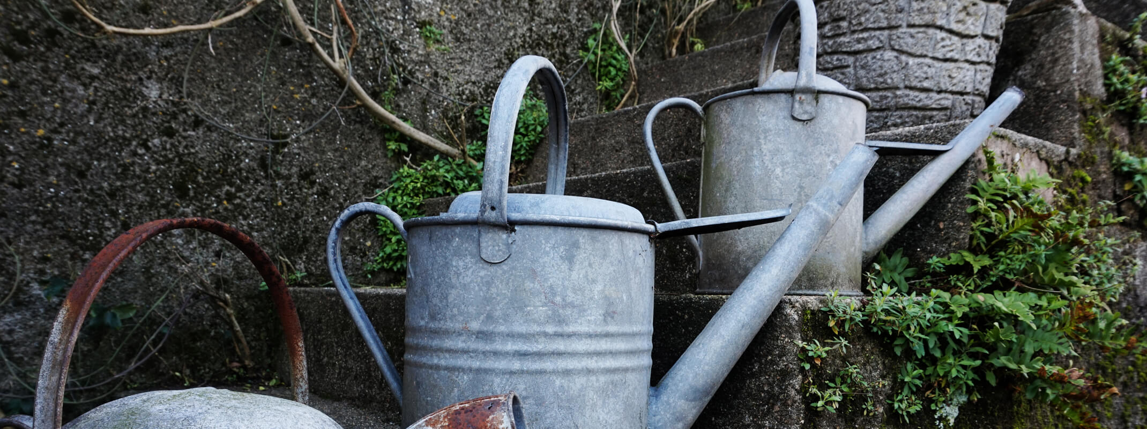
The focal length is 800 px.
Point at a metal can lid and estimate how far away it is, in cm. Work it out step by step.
Pixel: (552, 207)
Edge pixels: (453, 202), (639, 211)
Size in the image = √((639 − 453)² + (211 − 202)²) = 186 px
Physical size ≈ 17.3 cm
Depth = focal length × physical size ÷ size in the image = 800 × 17.3 ÷ 186 = 74.4 cm
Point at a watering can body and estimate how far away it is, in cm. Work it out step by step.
Pixel: (775, 178)
Edge pixels: (732, 290), (789, 72)
Size in the image = √((789 − 732)² + (290 − 72)²) = 225 px
Physical size ≈ 26.8 cm
Depth = focal length × physical size ÷ size in the image = 800 × 26.8 ÷ 225 = 95.3 cm
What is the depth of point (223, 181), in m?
1.28
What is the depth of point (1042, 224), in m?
0.95
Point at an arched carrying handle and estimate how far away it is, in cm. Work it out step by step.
Pixel: (501, 149)
Edge pixels: (488, 261), (543, 60)
Size in the image = √((543 − 488)² + (261 − 60)²) = 208 px
Physical size ≈ 18.8 cm
Depth = focal length × physical size ÷ size in the image = 800 × 18.8 ÷ 208 = 72.3 cm
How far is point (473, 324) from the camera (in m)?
0.73
